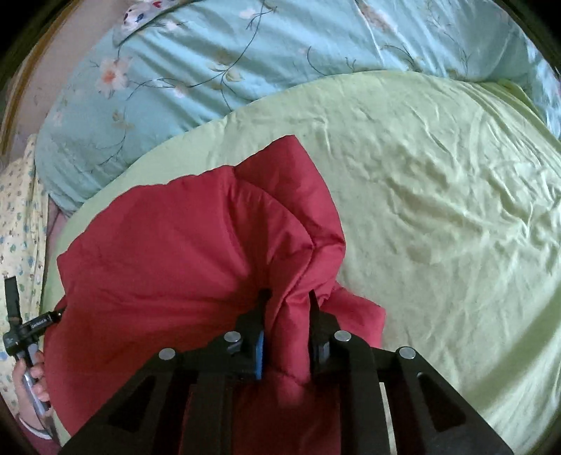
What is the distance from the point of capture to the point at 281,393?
0.063m

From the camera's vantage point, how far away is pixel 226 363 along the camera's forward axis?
61 millimetres

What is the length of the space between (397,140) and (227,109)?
31.7cm

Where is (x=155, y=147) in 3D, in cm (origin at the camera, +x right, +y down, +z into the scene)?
(-29.1, -20.8, 39.5)

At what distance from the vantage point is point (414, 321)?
119mm

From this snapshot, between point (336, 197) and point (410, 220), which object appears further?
point (336, 197)

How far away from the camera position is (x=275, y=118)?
1.010ft

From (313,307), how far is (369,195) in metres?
0.141

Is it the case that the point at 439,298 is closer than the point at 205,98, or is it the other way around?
the point at 439,298

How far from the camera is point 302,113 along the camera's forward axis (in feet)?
0.963

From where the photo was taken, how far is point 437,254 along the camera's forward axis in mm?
136

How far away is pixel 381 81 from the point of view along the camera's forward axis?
27.9 cm

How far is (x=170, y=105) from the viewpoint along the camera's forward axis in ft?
1.074

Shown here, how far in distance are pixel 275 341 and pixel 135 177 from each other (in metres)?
0.479

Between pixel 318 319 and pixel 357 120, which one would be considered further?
pixel 357 120

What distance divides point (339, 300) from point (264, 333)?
0.160 ft

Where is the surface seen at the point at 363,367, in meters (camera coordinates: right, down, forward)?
(0.026, 0.042, 0.058)

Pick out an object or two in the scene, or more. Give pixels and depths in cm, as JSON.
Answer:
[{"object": "light blue floral quilt", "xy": [210, 70], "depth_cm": 28.7}]
